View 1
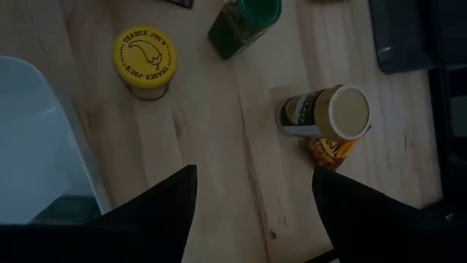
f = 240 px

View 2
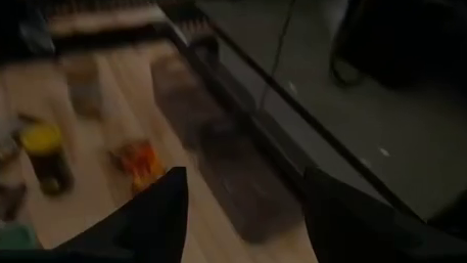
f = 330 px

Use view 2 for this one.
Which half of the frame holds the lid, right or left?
Left.
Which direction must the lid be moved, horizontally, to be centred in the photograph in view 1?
Right.
